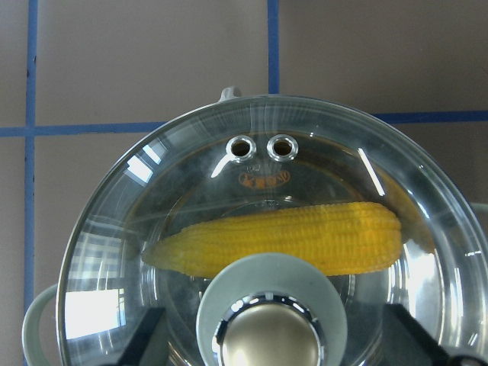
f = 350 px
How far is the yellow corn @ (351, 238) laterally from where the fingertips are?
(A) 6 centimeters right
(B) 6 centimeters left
A
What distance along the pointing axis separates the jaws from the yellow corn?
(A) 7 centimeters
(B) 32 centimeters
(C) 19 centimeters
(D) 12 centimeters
A
